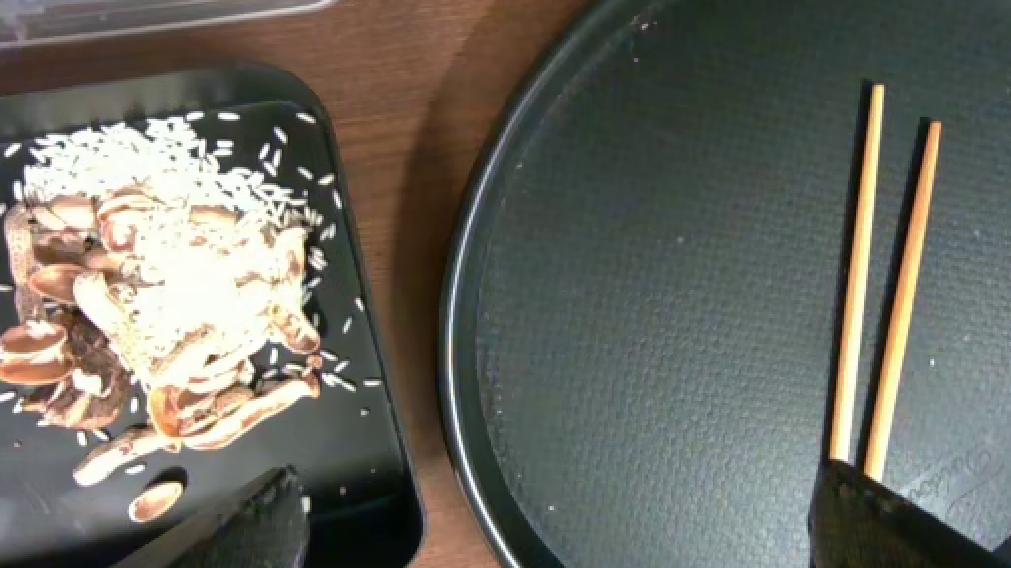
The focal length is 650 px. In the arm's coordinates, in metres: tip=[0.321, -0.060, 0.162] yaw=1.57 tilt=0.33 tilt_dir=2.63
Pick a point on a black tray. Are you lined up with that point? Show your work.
Black tray: at (20, 525)
Where the gripper would land: (492, 282)
Offset right in the picture ~ -0.181 m
Offset up in the picture ~ -0.090 m
Picture right, in the arm's axes = (cos(yaw), sin(yaw)) = (cos(1.57), sin(1.57)) = (0.001, 1.000)
Picture up, in the arm's axes = (-sin(yaw), cos(yaw)) = (-1.000, 0.001)
Move = offset right * picture right + offset up * picture up = -0.181 * (0.001, 1.000) + (-0.090) * (-1.000, 0.001) = (0.090, -0.181) m
Target = tip + move = (0.321, -0.060) + (0.090, -0.181) = (0.411, -0.241) m
Distance to move = sqrt(0.090**2 + (-0.181)**2) = 0.202 m
Lined up (within 0.02 m)? 0.202 >= 0.02, so no
